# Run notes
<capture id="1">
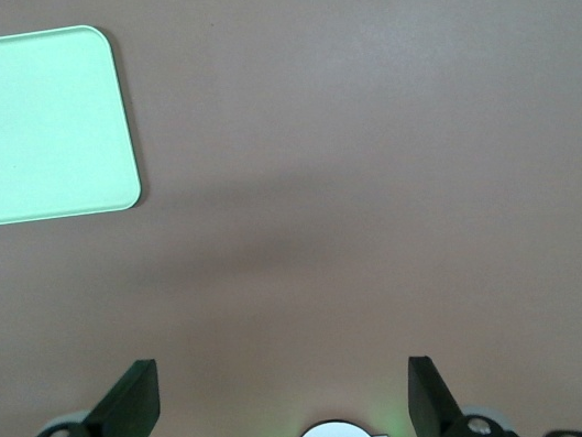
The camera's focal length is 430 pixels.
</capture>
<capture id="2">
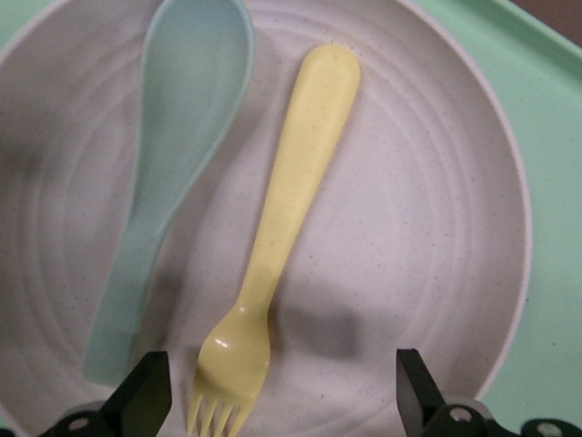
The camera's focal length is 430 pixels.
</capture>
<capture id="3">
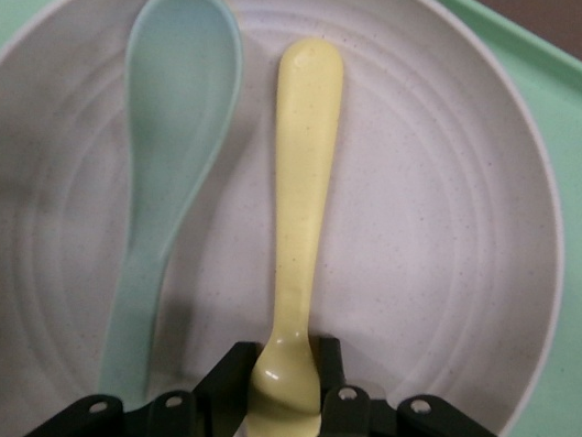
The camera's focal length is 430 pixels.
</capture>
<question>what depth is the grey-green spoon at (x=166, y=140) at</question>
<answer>5.5 in</answer>
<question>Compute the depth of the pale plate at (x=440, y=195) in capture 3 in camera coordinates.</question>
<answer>6.1 in</answer>
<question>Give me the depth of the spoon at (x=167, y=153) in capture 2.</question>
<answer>6.0 in</answer>
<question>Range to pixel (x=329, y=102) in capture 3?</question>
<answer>5.1 in</answer>
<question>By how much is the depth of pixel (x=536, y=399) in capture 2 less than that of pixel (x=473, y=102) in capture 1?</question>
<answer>16.0 in</answer>
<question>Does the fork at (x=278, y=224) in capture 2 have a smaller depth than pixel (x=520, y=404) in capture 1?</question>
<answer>Yes</answer>
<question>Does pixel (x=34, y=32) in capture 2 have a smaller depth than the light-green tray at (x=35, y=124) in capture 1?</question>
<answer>Yes</answer>
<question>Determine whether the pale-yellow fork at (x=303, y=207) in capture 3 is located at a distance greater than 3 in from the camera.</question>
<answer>Yes</answer>
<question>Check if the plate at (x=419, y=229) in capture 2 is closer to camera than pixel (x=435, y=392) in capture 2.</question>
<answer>No</answer>
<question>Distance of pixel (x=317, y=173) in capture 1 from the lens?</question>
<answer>24.8 in</answer>
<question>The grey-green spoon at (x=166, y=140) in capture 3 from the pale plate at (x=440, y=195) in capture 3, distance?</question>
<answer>3.9 in</answer>
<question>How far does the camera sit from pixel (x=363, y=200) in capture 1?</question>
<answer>24.9 in</answer>
